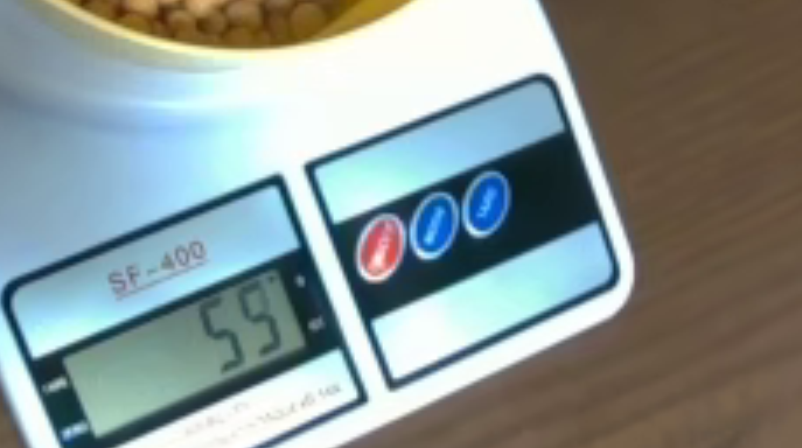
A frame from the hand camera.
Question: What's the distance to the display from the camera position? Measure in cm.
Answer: About 25.0 cm

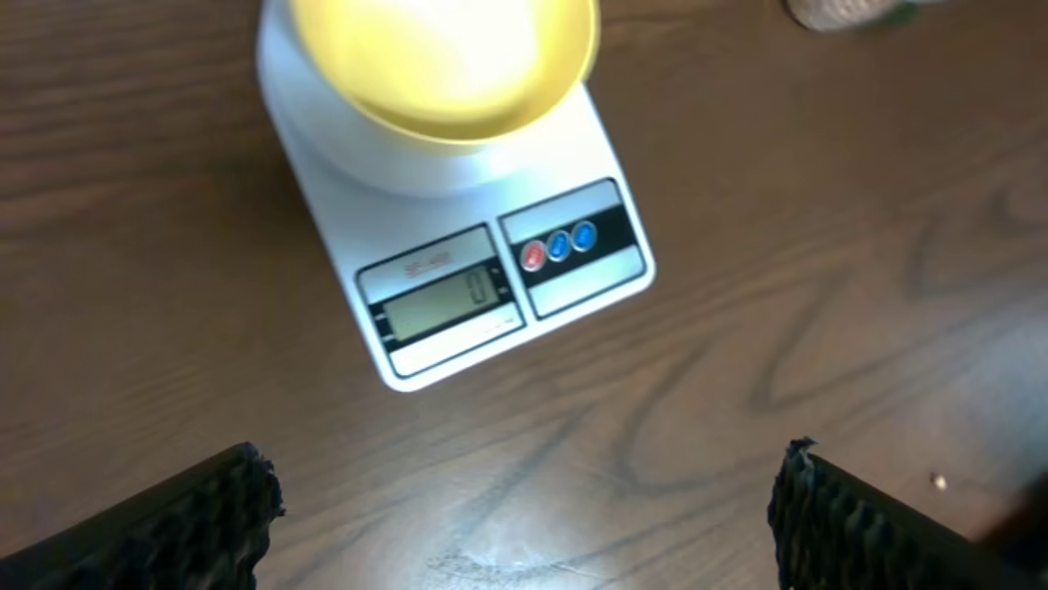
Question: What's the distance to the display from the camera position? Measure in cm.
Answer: About 25.7 cm

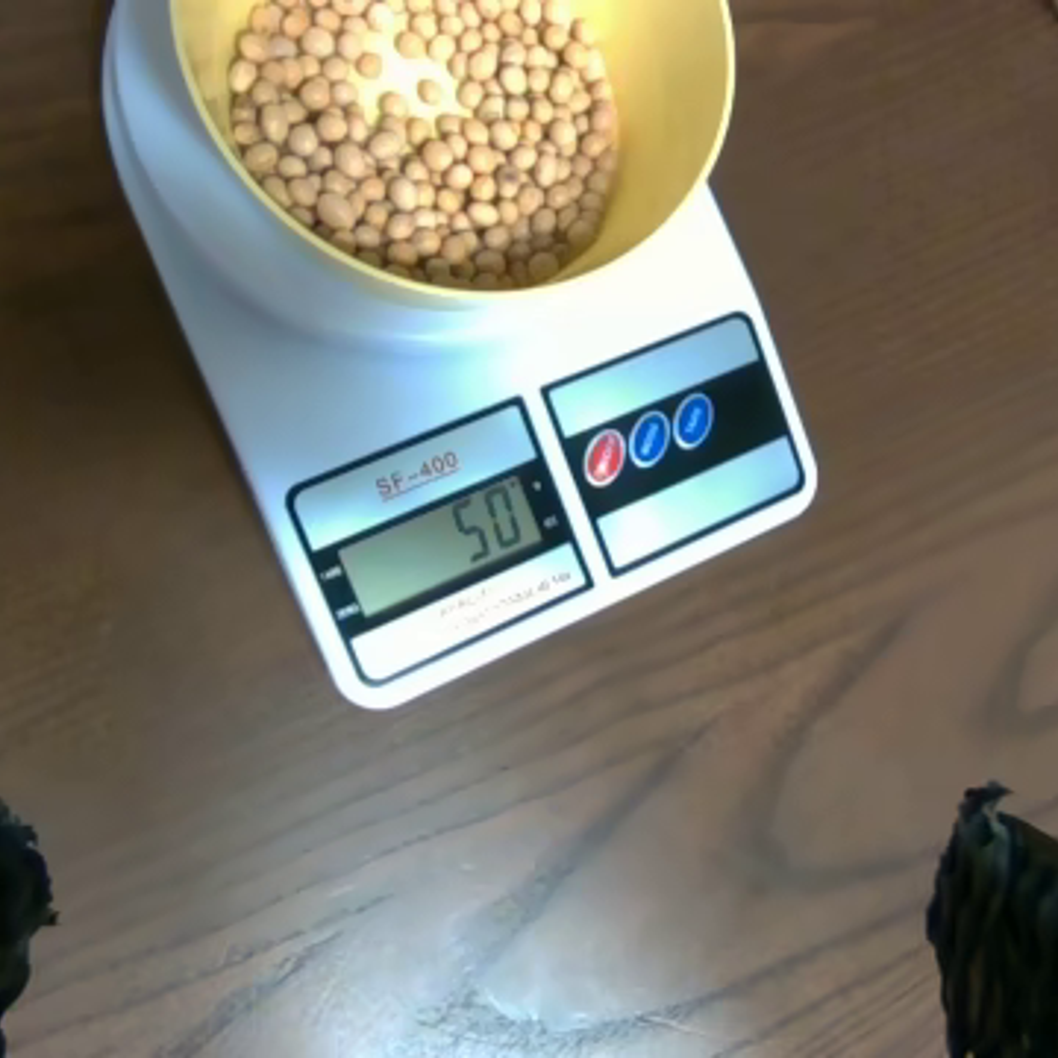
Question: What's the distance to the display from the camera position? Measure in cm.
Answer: About 25.0 cm

